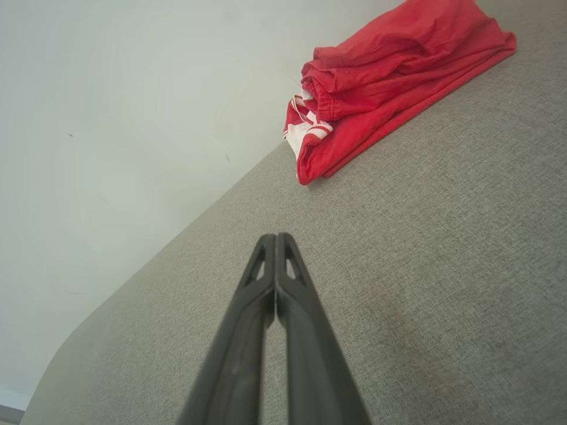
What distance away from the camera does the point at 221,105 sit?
1.690 ft

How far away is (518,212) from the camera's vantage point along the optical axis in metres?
0.149

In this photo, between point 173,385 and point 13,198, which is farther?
point 13,198

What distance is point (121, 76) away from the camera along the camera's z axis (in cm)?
47.1

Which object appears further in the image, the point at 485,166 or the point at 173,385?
the point at 173,385

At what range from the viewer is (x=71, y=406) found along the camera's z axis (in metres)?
0.336

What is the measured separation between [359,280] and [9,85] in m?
0.612

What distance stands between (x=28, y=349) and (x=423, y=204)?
1.066 meters

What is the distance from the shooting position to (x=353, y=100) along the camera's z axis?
0.811 ft

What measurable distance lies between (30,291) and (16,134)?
1.303ft

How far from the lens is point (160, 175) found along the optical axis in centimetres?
57.0

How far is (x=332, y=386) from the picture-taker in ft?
0.172

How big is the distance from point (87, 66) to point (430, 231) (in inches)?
21.51

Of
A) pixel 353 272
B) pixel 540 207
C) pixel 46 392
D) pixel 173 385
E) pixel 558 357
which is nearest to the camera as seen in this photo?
pixel 558 357

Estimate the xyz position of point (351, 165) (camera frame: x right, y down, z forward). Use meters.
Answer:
(0.059, -0.041, 0.253)

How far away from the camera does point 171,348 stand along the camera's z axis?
26.6 cm

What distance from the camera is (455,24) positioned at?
0.677 feet

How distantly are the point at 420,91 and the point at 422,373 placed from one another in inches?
8.02

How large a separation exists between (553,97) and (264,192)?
248 mm

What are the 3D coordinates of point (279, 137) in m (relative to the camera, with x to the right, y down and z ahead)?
(-0.008, -0.143, 0.560)

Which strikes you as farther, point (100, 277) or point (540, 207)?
point (100, 277)

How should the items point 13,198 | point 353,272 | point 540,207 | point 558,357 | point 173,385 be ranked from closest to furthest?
point 558,357, point 540,207, point 353,272, point 173,385, point 13,198

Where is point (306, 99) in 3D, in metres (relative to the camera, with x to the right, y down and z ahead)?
(0.025, -0.122, 0.314)
